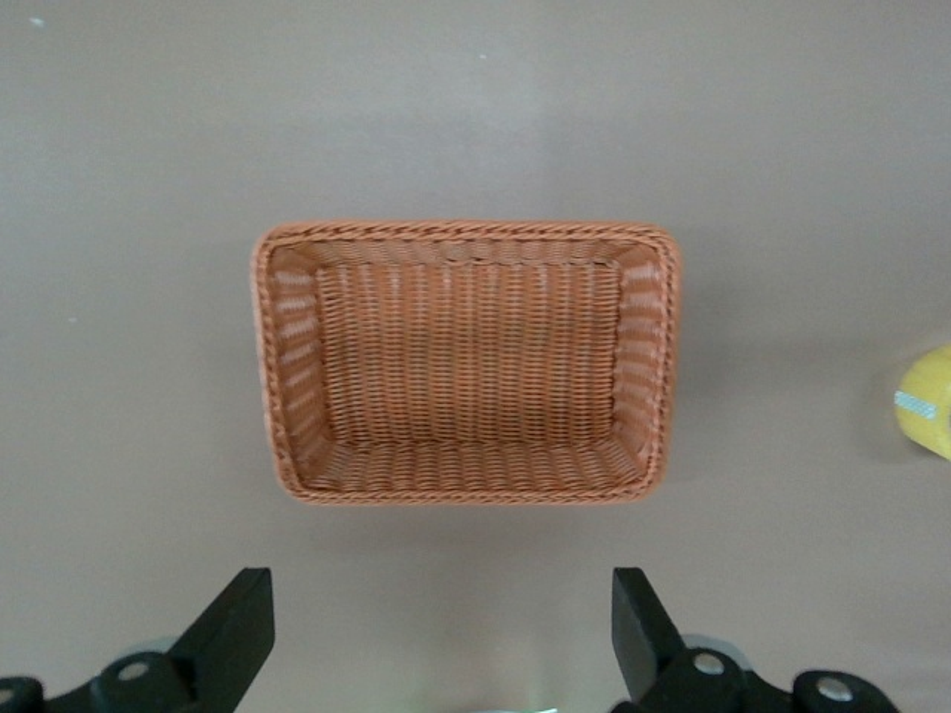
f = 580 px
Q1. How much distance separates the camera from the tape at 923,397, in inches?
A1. That's 20.7 inches.

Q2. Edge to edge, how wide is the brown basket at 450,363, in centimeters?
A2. Just about 23.6 centimeters.

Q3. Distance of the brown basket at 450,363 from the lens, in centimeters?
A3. The brown basket at 450,363 sits about 53.2 centimeters away.

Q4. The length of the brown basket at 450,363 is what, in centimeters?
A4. Maybe 33.8 centimeters.

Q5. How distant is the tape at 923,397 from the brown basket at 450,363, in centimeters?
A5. Looks like 43.6 centimeters.

